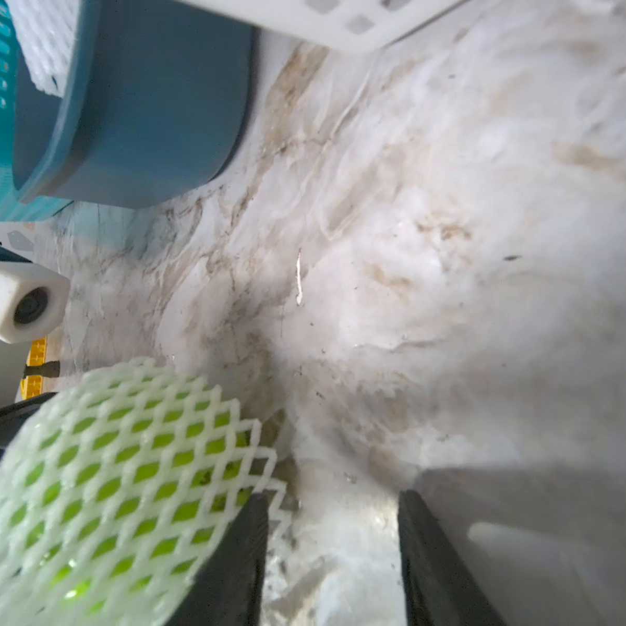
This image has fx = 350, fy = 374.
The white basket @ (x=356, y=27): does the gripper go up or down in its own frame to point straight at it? Up.
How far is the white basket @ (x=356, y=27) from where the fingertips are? 121 millimetres.
